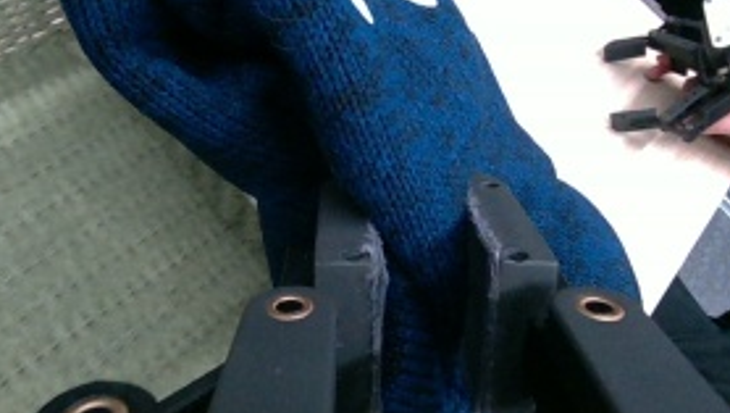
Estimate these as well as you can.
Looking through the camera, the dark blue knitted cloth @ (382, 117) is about 8.8cm away.
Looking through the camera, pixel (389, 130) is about 8.9cm away.
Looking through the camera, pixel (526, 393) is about 8.2cm away.
